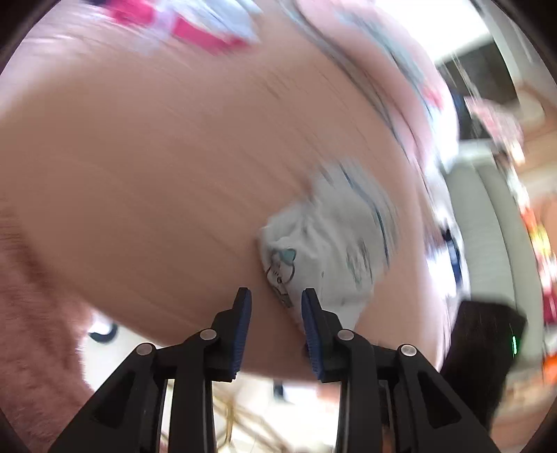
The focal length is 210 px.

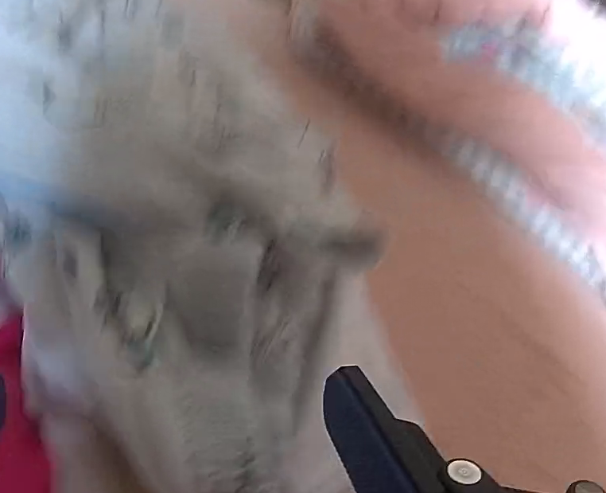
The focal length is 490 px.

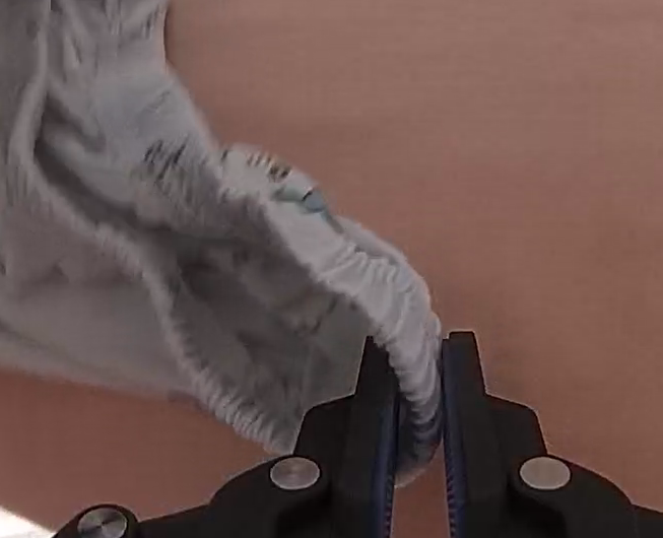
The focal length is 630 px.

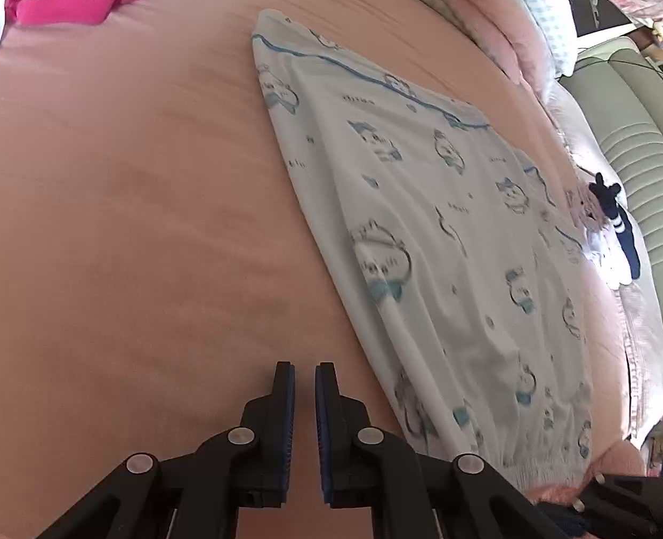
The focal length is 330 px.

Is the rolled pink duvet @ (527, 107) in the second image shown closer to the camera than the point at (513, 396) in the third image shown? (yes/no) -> No
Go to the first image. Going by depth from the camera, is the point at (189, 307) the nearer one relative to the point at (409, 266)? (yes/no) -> Yes
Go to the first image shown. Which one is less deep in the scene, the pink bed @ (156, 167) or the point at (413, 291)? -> The pink bed @ (156, 167)
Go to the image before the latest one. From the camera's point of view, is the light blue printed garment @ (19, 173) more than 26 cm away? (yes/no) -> No
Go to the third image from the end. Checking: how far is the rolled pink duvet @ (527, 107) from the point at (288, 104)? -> Around 36.4 cm
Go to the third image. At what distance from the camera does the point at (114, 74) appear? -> Around 17.8 cm
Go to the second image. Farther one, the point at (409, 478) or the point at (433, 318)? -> The point at (433, 318)
